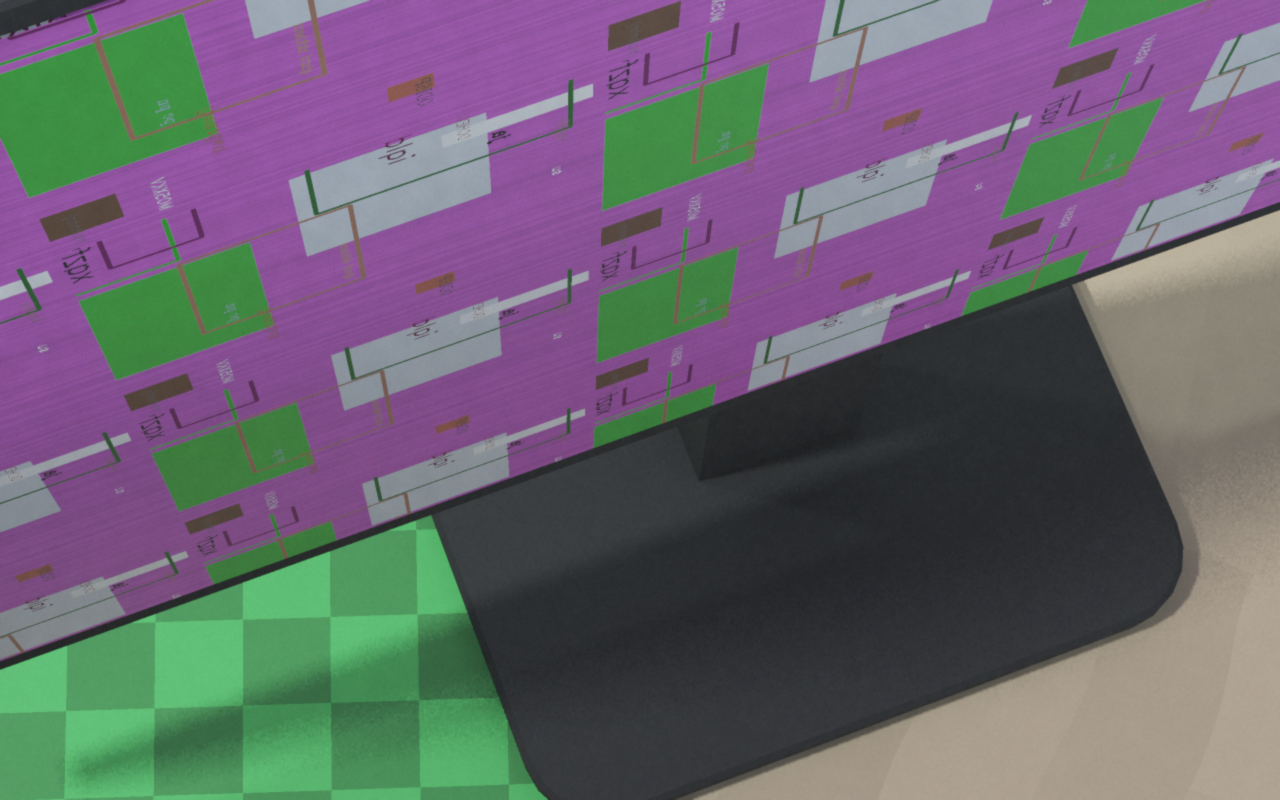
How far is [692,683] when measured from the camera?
94.2cm

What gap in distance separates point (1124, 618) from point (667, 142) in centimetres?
37.2

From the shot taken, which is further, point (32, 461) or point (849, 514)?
point (849, 514)

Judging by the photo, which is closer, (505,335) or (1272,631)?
(505,335)

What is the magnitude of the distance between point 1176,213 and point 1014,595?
0.167 meters

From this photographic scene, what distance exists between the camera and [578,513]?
95.6cm

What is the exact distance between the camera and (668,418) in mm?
836

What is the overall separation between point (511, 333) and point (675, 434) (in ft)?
0.841

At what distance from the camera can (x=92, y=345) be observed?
24.32 inches

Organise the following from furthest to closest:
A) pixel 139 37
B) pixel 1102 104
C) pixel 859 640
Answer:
pixel 859 640
pixel 1102 104
pixel 139 37

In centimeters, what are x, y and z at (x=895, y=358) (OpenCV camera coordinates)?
(8.2, -1.3, 97.4)

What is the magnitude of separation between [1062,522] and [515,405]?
0.834ft

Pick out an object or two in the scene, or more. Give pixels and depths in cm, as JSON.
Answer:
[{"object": "monitor", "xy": [593, 285], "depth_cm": 70.2}]

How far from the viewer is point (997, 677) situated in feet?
3.118

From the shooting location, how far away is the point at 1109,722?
3.129 ft

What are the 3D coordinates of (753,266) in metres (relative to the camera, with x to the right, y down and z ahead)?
(0.027, -0.032, 0.734)

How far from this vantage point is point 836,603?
95.0 centimetres

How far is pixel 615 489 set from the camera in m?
0.959
